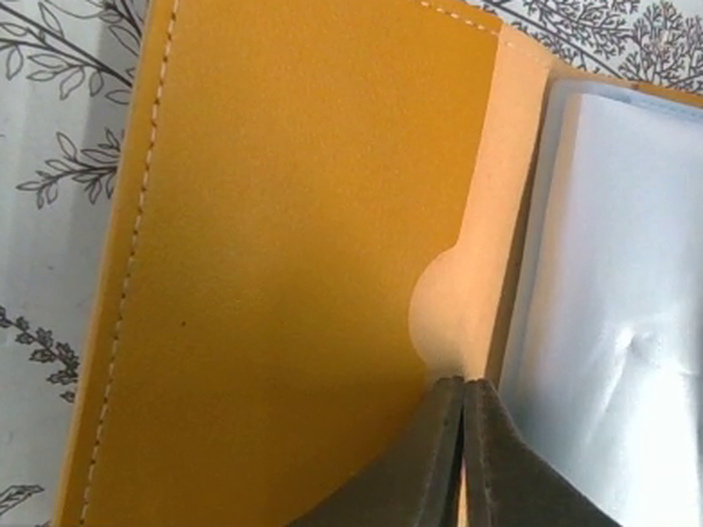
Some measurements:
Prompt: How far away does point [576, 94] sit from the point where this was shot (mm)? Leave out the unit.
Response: 142

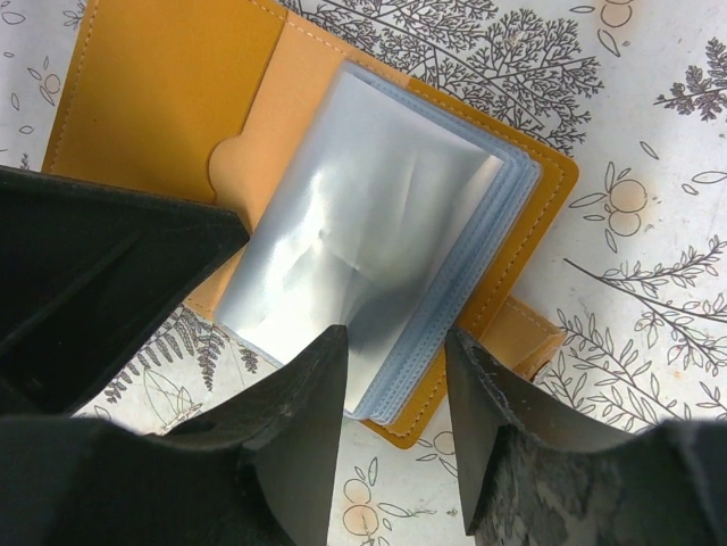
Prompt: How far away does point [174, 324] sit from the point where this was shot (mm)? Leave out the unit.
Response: 186

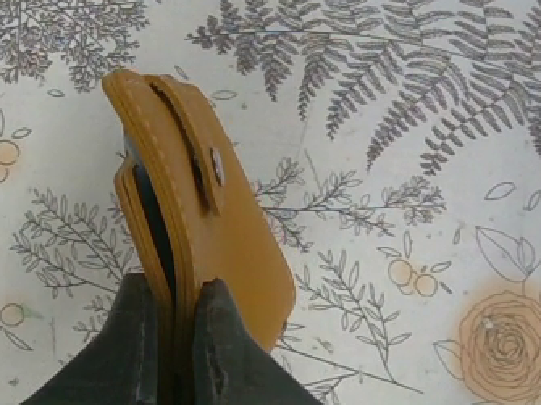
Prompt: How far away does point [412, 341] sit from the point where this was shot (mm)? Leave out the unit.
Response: 260

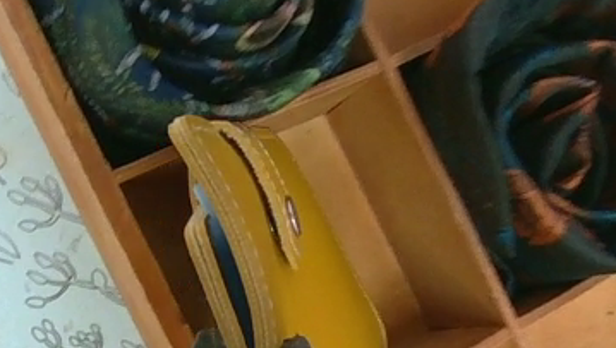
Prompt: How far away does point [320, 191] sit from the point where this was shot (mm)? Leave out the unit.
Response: 247

